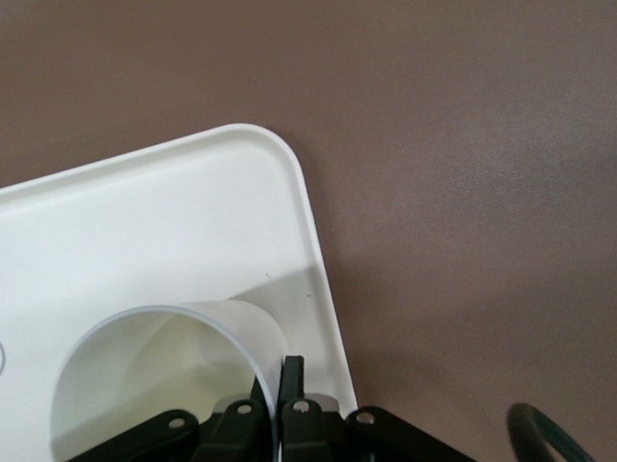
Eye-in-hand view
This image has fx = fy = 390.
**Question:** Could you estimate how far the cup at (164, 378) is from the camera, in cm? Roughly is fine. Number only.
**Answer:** 19

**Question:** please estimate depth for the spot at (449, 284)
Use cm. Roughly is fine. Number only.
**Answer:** 19

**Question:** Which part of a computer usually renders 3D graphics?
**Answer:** The graphics card, or GPU

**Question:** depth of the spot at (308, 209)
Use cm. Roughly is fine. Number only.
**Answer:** 19

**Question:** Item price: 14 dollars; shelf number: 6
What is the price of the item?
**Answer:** The item costs 14 dollars.

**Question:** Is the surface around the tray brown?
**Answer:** Yes, it's brown.

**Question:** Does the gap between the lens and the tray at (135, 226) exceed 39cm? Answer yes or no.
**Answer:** no

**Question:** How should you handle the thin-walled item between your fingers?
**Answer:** Grip its rim gently so that the thin wall doesn't bend or crack.

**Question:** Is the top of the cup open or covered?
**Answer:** The top of the cup is open.

